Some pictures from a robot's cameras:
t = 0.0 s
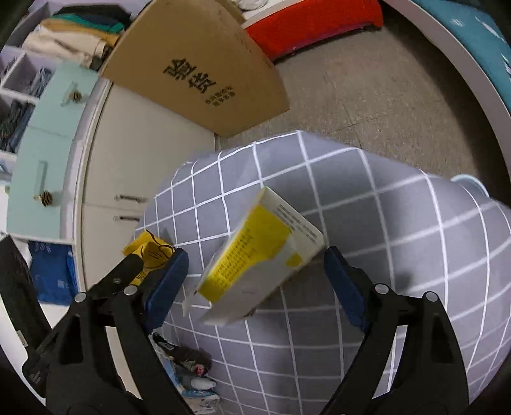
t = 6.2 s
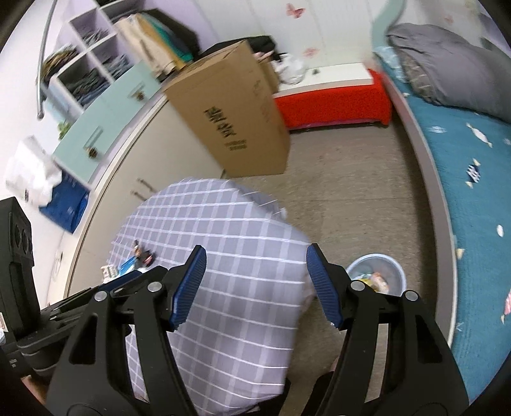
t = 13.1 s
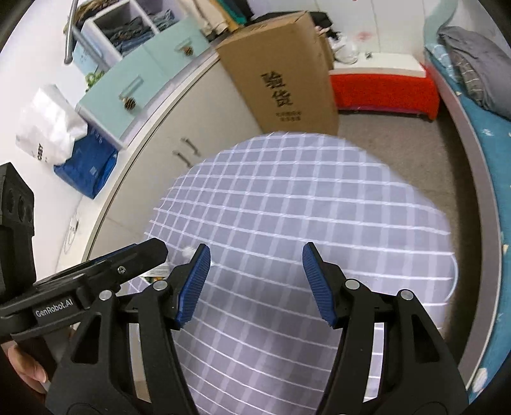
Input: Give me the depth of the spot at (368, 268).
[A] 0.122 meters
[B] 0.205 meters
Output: [B] 0.205 meters
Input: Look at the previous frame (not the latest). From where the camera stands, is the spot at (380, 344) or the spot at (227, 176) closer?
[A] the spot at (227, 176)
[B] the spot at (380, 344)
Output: [B] the spot at (380, 344)
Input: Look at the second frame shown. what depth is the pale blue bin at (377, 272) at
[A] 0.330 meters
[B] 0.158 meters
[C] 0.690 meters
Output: [C] 0.690 meters
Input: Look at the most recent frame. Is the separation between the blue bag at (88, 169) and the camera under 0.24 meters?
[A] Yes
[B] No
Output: [B] No
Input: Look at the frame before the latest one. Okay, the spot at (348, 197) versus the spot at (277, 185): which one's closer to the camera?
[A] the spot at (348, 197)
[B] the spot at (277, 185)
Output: [A] the spot at (348, 197)
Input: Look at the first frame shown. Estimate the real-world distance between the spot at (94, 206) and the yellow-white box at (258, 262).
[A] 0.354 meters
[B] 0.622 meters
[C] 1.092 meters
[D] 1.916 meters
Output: [B] 0.622 meters
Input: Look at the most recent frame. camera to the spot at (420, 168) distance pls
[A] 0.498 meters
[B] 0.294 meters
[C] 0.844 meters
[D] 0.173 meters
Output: [C] 0.844 meters
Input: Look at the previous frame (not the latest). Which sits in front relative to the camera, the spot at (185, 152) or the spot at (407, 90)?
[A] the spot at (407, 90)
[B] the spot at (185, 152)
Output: [A] the spot at (407, 90)
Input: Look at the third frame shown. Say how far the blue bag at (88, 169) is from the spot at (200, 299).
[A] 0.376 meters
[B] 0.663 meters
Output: [B] 0.663 meters
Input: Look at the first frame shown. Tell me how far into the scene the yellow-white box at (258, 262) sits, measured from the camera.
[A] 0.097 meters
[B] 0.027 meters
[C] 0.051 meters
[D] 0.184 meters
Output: [A] 0.097 meters
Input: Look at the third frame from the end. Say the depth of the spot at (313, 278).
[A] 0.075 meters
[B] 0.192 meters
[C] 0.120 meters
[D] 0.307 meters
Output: [C] 0.120 meters
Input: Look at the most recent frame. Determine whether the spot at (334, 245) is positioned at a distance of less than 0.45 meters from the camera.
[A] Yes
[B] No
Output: [A] Yes
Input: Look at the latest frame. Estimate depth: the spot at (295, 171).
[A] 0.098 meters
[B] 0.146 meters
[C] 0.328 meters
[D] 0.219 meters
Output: [C] 0.328 meters
